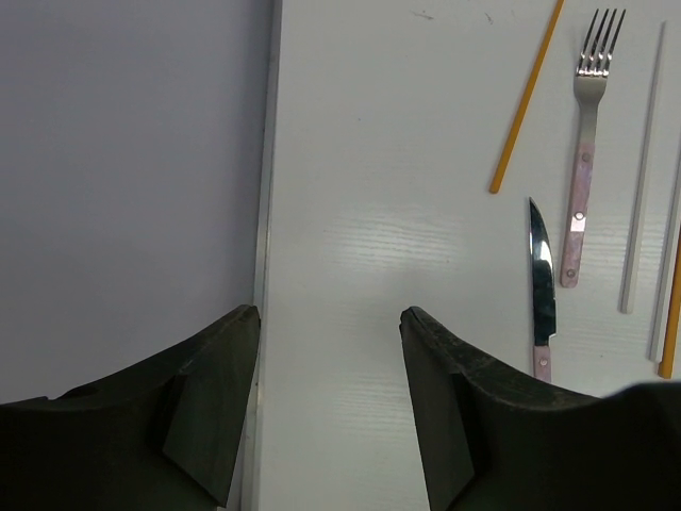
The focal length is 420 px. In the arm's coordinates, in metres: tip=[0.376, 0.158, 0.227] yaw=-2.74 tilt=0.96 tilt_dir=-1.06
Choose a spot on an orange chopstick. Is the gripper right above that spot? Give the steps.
Orange chopstick: pixel (495, 186)
Where the gripper would land: (377, 295)
Error right in the image ≈ 0.099 m
Error up in the image ≈ 0.089 m
Image right, in the arm's axes = (cos(yaw), sin(yaw)) = (cos(-2.74), sin(-2.74)) = (-0.920, -0.391)
Image up, in the arm's axes = (-sin(yaw), cos(yaw)) = (0.391, -0.920)
Move = error right × image right + error up × image up = 0.099 × (-0.920, -0.391) + 0.089 × (0.391, -0.920) = (-0.056, -0.121) m
Goal = tip + move = (0.376, 0.158) + (-0.056, -0.121) = (0.320, 0.037) m
Length of the move = √((-0.056)² + (-0.121)²) = 0.133 m
Lined up (within 0.02 m)? 0.133 ≥ 0.02, so no
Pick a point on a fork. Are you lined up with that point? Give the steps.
Fork: pixel (592, 73)
Where the gripper would land: (377, 295)
Error right in the image ≈ 0.177 m
Error up in the image ≈ 0.177 m
Image right, in the arm's axes = (cos(yaw), sin(yaw)) = (cos(-2.74), sin(-2.74)) = (-0.920, -0.391)
Image up, in the arm's axes = (-sin(yaw), cos(yaw)) = (0.391, -0.920)
Move = error right × image right + error up × image up = 0.177 × (-0.920, -0.391) + 0.177 × (0.391, -0.920) = (-0.094, -0.232) m
Goal = tip + move = (0.376, 0.158) + (-0.094, -0.232) = (0.282, -0.074) m
Length of the move = √((-0.094)² + (-0.232)²) = 0.250 m
Lined up (within 0.02 m)? 0.250 ≥ 0.02, so no
